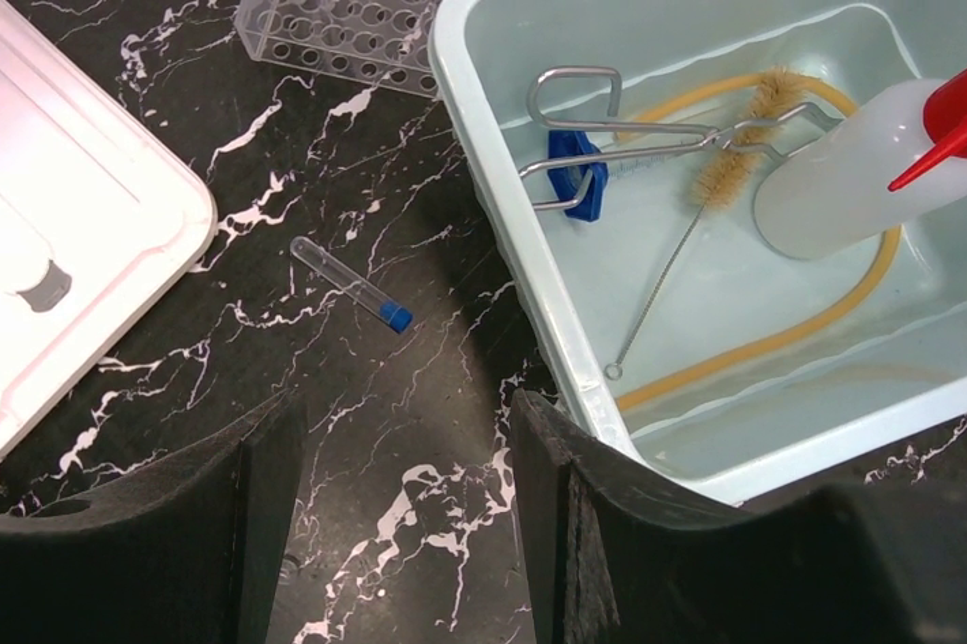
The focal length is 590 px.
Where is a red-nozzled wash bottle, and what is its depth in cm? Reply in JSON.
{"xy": [813, 221], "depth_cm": 31.3}
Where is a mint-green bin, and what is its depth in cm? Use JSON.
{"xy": [905, 37], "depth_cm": 33.0}
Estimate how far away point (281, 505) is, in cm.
12.5
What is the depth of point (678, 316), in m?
0.345
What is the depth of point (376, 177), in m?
0.361
